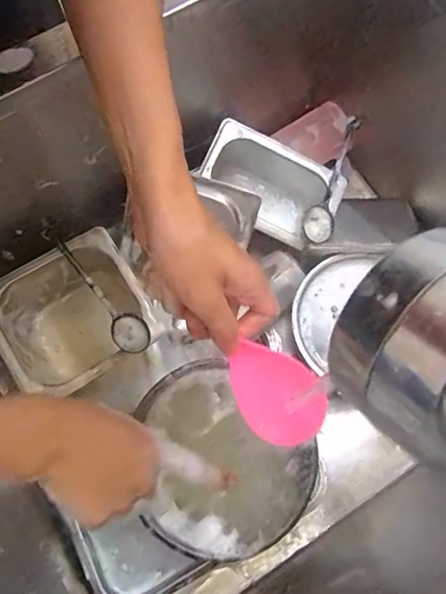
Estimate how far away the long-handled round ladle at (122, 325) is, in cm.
55.2
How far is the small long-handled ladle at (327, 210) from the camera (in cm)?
61.0
